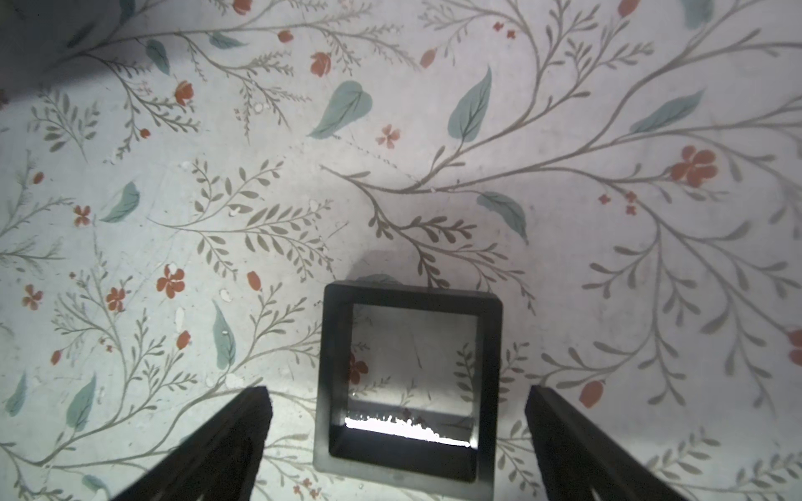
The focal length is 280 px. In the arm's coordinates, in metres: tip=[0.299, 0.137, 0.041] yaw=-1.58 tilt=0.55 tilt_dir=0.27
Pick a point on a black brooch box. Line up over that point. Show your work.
Black brooch box: at (409, 381)
Where the gripper would land: (411, 368)
Error right in the image ≈ -0.001 m
Error up in the image ≈ -0.006 m
Image right, in the arm's axes = (cos(yaw), sin(yaw)) = (cos(-1.58), sin(-1.58)) = (-0.009, -1.000)
Image up, in the arm's axes = (-sin(yaw), cos(yaw)) = (1.000, -0.009)
Move = error right × image right + error up × image up = -0.001 × (-0.009, -1.000) + (-0.006) × (1.000, -0.009) = (-0.006, 0.001) m
Goal = tip + move = (0.299, 0.137) + (-0.006, 0.001) = (0.293, 0.138) m
Distance to move = √((-0.006)² + 0.001²) = 0.006 m
Lined up to begin with (within 0.02 m)? 0.006 < 0.02, so yes
